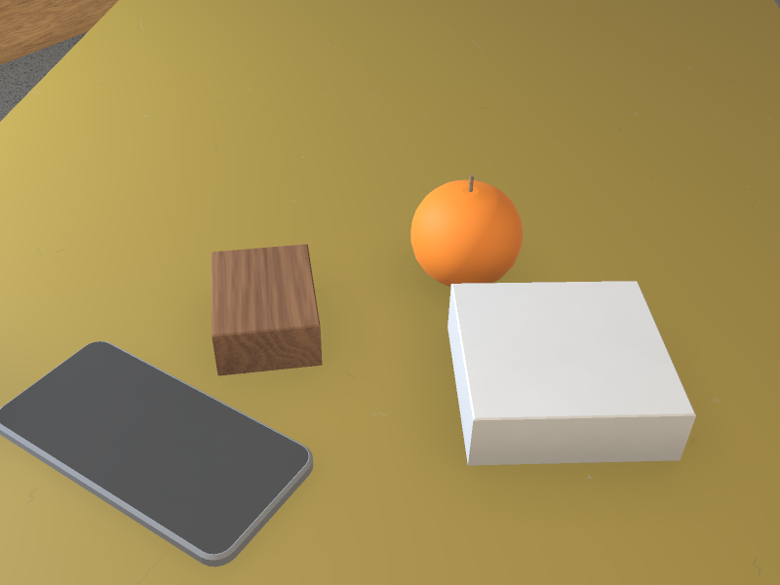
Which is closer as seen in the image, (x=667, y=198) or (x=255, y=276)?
(x=255, y=276)

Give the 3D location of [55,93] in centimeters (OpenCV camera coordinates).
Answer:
(-28.5, -17.0, 71.3)

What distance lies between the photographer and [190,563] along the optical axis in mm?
366

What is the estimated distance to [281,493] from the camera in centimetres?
38.6

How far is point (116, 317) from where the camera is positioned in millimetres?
491

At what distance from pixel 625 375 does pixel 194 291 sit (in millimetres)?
259

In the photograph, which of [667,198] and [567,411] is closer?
[567,411]

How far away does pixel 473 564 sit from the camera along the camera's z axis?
0.368 meters

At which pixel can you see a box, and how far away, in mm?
[564,374], 412 mm

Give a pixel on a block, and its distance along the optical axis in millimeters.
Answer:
(264, 310), 452 millimeters

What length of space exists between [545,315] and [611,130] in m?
0.290

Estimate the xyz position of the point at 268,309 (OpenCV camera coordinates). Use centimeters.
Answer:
(-6.6, 0.9, 45.2)

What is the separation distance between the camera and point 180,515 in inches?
14.78

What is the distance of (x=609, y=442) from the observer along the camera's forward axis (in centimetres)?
40.3

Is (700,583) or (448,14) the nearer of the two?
(700,583)

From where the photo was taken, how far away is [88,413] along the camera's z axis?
421 mm

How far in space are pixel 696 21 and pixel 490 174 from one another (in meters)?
0.390

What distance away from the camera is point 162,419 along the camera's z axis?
1.375 feet

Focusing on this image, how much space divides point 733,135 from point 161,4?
1.903ft
